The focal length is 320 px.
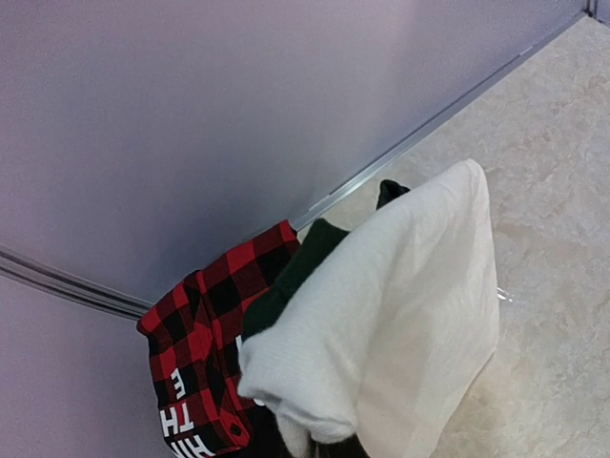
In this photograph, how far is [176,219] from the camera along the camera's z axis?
0.459 meters

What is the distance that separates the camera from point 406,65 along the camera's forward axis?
41.8 centimetres

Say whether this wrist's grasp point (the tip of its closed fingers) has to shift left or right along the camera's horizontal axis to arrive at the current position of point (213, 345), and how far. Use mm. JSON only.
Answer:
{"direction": "left", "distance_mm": 101}

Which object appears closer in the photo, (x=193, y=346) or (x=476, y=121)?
(x=193, y=346)

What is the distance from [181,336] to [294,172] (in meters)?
0.287

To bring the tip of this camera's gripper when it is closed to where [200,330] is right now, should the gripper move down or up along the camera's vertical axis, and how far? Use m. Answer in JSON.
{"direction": "down", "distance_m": 0.075}

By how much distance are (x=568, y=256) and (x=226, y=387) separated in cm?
45.1

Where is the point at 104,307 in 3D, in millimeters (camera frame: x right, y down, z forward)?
(-351, 148, 488)

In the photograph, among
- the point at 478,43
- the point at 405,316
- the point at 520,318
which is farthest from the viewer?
the point at 478,43

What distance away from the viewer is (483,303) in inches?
7.37

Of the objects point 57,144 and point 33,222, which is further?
point 33,222

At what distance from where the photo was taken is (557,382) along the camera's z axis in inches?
10.85

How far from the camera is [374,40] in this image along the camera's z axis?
1.215ft

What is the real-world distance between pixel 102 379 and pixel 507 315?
0.585 metres

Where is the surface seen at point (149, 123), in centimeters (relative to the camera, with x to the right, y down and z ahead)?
(-17.8, -11.6, 33.5)

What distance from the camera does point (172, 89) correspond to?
0.319 meters

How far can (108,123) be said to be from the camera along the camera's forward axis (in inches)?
12.22

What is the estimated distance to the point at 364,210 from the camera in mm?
502

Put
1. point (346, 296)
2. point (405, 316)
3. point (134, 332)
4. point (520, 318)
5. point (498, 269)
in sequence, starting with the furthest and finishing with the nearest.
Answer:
point (134, 332)
point (498, 269)
point (520, 318)
point (405, 316)
point (346, 296)

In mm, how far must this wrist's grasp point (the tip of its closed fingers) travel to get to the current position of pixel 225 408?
267

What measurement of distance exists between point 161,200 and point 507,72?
24.64 inches

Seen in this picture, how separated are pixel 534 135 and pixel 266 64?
1.358 ft

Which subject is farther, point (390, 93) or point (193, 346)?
point (390, 93)

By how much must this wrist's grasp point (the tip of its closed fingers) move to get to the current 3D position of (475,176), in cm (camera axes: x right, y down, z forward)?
(10.7, -8.2, 8.8)

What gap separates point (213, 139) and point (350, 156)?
225 millimetres

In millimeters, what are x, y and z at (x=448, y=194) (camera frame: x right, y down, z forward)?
(77, -16, 158)

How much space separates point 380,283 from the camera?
0.369 ft
